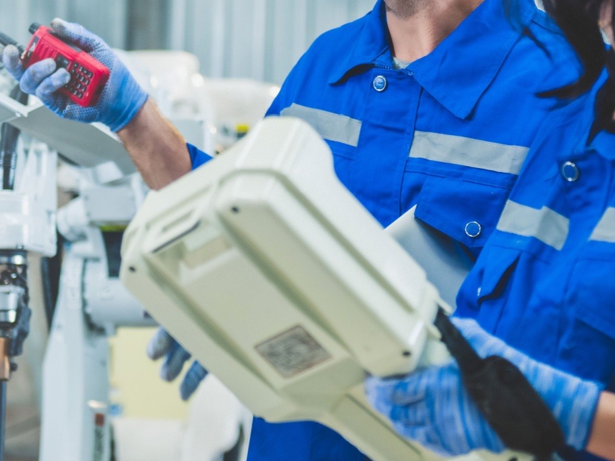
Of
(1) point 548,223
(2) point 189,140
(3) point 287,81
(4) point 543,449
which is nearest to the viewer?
(4) point 543,449

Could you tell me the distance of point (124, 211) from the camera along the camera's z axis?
8.39ft

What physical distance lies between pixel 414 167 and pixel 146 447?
95.1 inches

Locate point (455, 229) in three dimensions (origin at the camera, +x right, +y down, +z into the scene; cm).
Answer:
(22, 0, 148)

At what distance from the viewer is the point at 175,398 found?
4485mm

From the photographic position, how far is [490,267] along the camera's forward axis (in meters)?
1.15

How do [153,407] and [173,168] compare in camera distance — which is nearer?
[173,168]

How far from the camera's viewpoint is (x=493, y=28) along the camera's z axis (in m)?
1.61

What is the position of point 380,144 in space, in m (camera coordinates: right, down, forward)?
(0.12, -0.14, 1.60)

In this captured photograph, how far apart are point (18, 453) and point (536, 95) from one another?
410 centimetres

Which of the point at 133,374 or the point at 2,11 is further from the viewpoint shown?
the point at 2,11

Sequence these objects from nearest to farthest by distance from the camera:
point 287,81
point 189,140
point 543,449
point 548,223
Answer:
point 543,449, point 548,223, point 287,81, point 189,140

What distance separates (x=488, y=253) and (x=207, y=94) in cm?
346

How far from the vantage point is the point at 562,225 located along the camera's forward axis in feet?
3.56

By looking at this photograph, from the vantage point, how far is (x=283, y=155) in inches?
33.7

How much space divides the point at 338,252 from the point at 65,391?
1.98 m

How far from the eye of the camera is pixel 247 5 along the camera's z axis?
262 inches

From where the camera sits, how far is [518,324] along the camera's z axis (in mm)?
1067

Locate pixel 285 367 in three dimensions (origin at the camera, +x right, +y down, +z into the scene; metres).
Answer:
(-0.02, 0.13, 0.94)

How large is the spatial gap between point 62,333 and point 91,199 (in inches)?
15.8

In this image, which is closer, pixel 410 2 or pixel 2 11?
pixel 410 2

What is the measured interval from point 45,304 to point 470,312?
189cm

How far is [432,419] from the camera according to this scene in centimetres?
93
